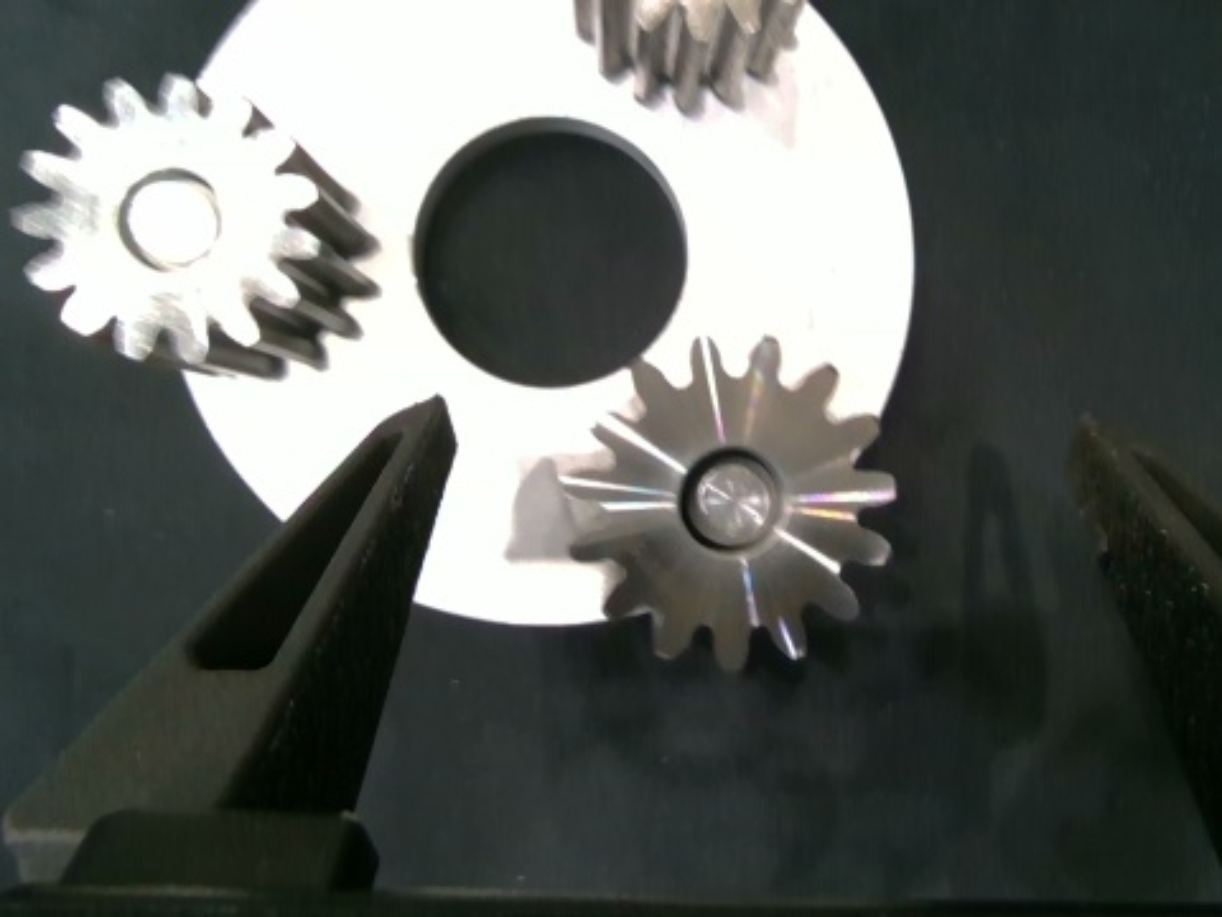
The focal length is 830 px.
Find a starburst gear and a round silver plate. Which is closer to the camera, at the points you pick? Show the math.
Starburst gear: at (202, 230), depth ≈ 12.1 cm
Round silver plate: at (390, 80), depth ≈ 15.1 cm
Compare the depths: 12.1 < 15.1
Closer to the camera: starburst gear
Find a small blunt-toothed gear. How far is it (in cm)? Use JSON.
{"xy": [688, 42], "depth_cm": 14.0}
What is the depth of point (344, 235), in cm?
14.1
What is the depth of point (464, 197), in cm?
15.9
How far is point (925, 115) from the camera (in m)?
0.170
